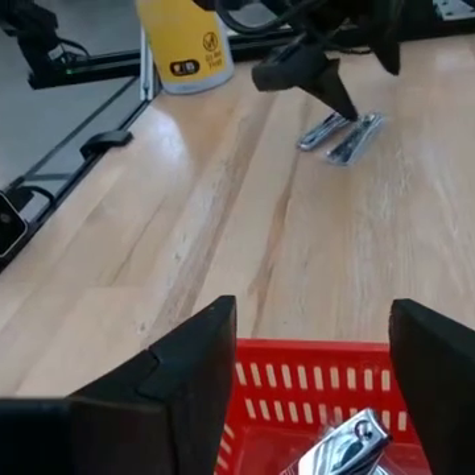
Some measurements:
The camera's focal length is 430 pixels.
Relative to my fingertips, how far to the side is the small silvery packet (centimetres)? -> 2.0 cm to the right
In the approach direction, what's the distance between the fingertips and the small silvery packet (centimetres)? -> Approx. 3.0 cm
